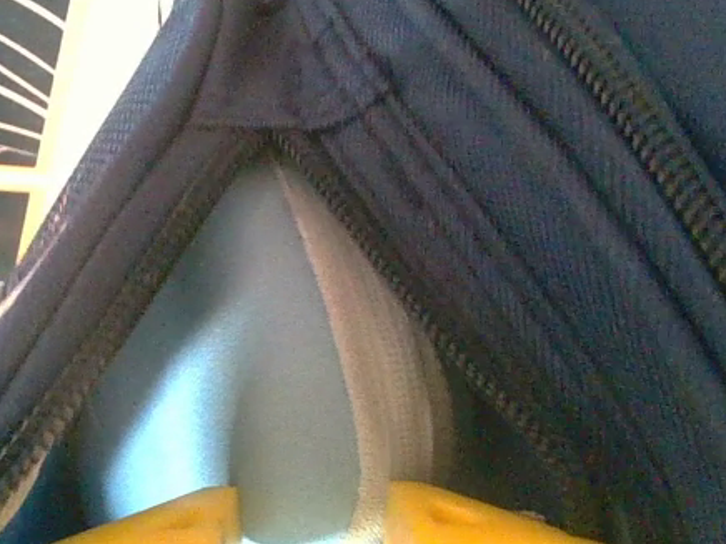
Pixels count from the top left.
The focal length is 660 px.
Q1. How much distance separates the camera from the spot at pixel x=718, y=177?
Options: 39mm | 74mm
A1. 74mm

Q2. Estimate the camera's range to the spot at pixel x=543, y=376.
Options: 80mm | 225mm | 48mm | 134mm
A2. 80mm

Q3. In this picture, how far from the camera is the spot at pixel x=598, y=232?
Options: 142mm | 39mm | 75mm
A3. 75mm

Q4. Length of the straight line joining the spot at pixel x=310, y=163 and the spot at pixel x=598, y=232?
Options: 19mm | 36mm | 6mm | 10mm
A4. 36mm

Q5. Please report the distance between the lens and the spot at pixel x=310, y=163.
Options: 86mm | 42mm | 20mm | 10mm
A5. 86mm

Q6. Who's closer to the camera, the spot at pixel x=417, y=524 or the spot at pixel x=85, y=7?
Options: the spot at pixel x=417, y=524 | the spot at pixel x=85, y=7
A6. the spot at pixel x=417, y=524

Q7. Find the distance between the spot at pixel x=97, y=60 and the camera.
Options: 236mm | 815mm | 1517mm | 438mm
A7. 438mm

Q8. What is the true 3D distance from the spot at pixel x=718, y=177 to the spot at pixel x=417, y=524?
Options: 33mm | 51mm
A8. 51mm

